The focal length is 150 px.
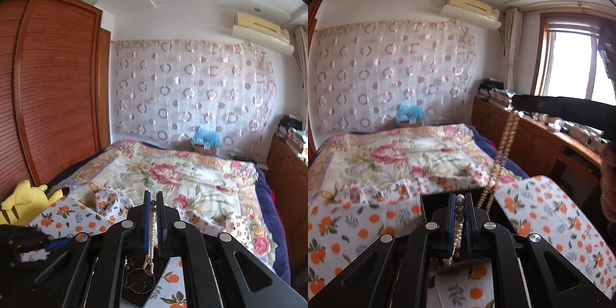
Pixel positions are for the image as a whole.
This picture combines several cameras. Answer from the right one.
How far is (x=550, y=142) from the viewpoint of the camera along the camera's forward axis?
3.871 ft

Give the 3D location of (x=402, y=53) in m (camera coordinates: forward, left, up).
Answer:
(1.391, 0.732, 1.264)

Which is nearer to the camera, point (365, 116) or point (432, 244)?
point (432, 244)

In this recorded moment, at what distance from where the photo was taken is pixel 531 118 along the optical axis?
1510 mm

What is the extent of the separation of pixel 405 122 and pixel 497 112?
1.165 m

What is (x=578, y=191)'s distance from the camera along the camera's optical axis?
1.172 m

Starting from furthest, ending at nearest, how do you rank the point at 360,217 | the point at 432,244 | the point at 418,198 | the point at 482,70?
the point at 482,70 > the point at 418,198 > the point at 360,217 > the point at 432,244

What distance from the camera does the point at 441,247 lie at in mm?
65

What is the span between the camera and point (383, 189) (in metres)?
0.617

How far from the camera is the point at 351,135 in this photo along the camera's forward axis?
3.266 feet

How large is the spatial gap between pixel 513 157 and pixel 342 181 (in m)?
1.637

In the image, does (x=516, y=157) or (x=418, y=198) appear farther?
(x=516, y=157)

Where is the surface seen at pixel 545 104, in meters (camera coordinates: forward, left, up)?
(0.109, -0.074, 0.045)

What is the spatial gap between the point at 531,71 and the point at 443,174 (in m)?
1.820

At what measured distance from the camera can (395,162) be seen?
2.754 feet

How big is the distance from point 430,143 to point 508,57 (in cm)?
169.3

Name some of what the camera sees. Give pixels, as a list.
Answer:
- pearl string (459, 213)

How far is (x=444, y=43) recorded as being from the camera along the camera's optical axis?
1535mm
